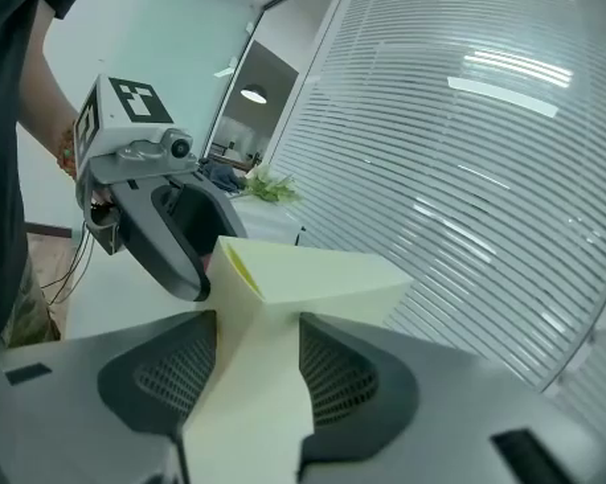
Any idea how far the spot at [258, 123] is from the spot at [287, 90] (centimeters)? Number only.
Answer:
51.1
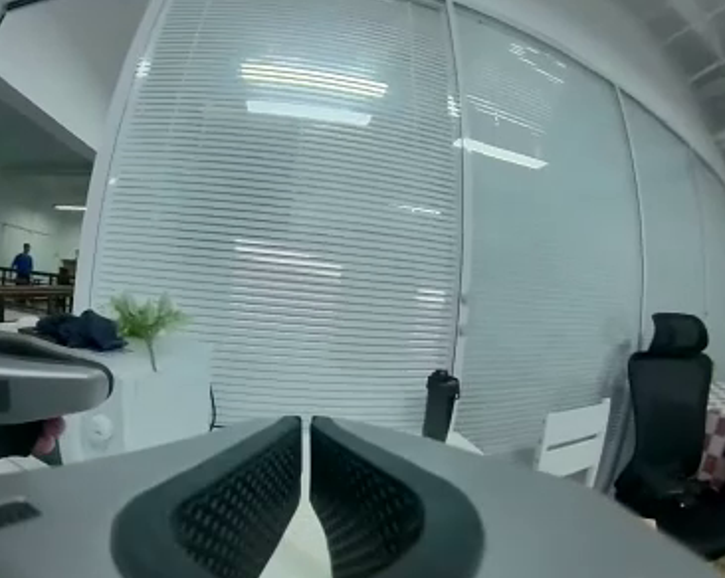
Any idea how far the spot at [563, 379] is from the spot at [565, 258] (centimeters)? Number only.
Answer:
45.3
